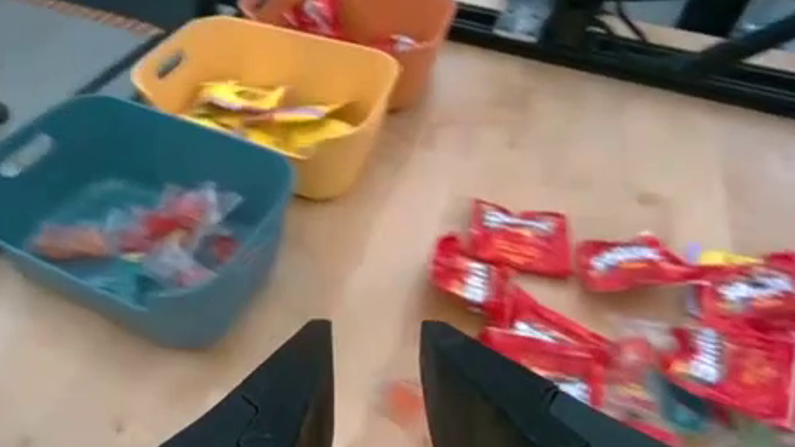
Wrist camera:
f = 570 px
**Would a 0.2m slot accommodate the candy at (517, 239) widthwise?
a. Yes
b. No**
a. Yes

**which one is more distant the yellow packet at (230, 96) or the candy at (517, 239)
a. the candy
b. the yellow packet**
b. the yellow packet

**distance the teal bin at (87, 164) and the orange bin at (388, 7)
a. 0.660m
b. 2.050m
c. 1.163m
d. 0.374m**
d. 0.374m

